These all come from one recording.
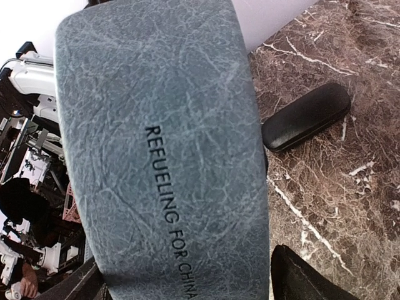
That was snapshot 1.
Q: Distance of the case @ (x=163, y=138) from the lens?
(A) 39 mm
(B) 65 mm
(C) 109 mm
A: (B) 65 mm
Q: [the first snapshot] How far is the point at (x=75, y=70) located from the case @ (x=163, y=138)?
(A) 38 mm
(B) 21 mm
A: (A) 38 mm
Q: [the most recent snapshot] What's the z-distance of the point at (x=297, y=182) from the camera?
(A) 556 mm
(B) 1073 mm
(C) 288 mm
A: (C) 288 mm
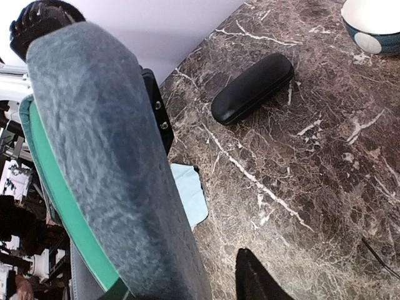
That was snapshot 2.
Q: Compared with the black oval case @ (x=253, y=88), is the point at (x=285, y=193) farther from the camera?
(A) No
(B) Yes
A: (A) No
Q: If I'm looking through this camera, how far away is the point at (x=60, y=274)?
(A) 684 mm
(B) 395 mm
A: (A) 684 mm
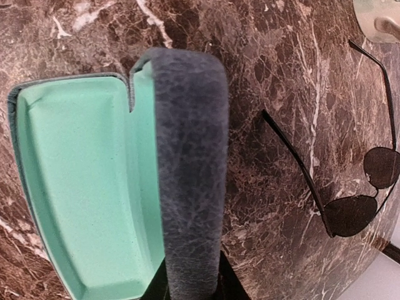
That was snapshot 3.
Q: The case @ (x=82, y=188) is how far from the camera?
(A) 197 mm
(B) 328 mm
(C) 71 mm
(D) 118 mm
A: (D) 118 mm
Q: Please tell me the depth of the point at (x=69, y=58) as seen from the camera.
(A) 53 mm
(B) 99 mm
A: (B) 99 mm
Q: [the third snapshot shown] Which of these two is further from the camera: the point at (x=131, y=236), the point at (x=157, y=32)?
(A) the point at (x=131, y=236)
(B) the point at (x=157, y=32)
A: (A) the point at (x=131, y=236)
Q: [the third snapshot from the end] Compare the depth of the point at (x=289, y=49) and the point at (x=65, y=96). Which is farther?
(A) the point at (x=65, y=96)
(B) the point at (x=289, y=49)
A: (B) the point at (x=289, y=49)
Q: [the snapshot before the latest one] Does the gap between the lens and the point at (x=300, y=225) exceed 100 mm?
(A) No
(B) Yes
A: (B) Yes
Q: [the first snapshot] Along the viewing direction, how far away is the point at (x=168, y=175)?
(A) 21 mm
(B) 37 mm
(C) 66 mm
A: (C) 66 mm
